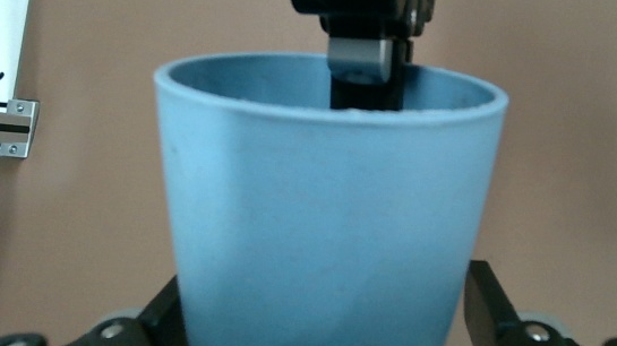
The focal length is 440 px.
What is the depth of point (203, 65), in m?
0.126
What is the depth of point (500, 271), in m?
0.568
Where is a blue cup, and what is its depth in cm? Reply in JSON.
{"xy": [325, 224], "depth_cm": 9.1}
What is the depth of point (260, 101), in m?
0.147
